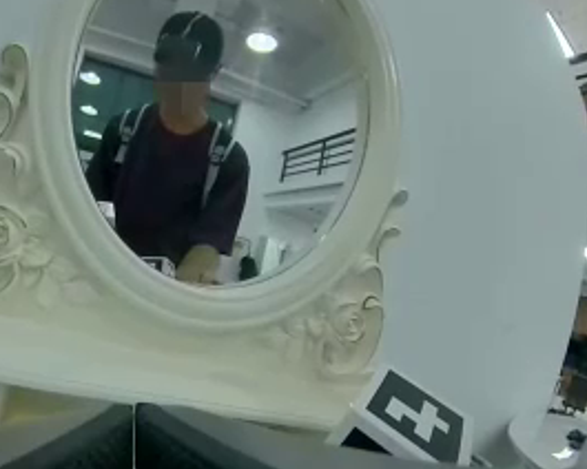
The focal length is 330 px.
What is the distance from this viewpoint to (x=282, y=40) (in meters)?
0.525

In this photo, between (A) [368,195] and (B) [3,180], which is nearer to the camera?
(B) [3,180]

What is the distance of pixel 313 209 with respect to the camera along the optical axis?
54.9 centimetres

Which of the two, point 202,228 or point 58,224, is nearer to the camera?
point 58,224

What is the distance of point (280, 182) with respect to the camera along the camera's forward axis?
1.714ft

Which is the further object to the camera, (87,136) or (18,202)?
(87,136)

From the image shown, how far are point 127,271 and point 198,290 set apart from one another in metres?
0.097

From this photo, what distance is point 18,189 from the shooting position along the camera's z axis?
0.916 feet

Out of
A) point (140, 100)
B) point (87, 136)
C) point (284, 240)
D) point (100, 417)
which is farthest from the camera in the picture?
point (284, 240)

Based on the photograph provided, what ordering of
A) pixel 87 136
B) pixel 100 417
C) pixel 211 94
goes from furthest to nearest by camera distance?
pixel 211 94, pixel 87 136, pixel 100 417

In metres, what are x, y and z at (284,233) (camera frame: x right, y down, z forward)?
(-0.013, -0.002, 0.520)

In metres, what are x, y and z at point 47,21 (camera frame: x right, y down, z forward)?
(-0.261, -0.269, 0.285)

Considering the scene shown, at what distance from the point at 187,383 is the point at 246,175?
0.977 feet

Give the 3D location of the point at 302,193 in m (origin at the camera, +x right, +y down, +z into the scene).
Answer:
(0.014, -0.063, 0.541)

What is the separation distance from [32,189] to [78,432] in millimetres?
333

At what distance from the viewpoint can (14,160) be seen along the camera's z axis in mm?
270

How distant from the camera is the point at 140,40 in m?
0.388

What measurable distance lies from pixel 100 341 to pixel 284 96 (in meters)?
0.450

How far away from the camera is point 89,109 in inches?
13.62

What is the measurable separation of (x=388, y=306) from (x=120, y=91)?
538 millimetres

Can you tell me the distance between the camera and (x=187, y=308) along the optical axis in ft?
1.298

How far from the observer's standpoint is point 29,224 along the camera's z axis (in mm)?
288

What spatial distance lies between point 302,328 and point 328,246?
0.419ft
